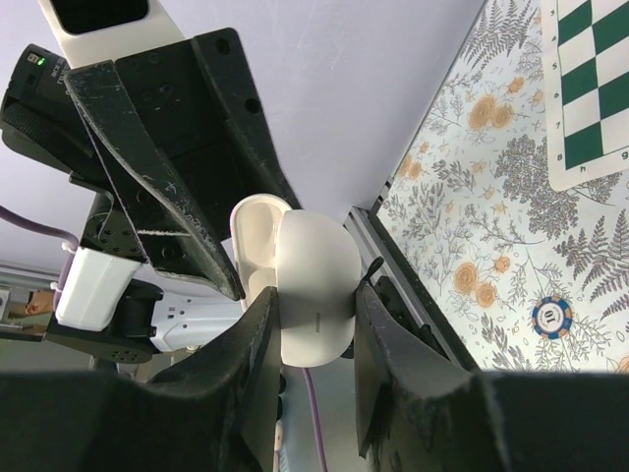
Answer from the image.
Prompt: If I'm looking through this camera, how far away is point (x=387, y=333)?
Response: 96mm

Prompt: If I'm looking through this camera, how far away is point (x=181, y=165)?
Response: 216mm

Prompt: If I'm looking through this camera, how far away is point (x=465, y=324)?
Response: 492mm

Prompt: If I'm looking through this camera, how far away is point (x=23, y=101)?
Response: 240mm

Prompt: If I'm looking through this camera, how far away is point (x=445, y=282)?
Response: 540mm

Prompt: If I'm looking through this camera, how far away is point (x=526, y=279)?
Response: 430mm

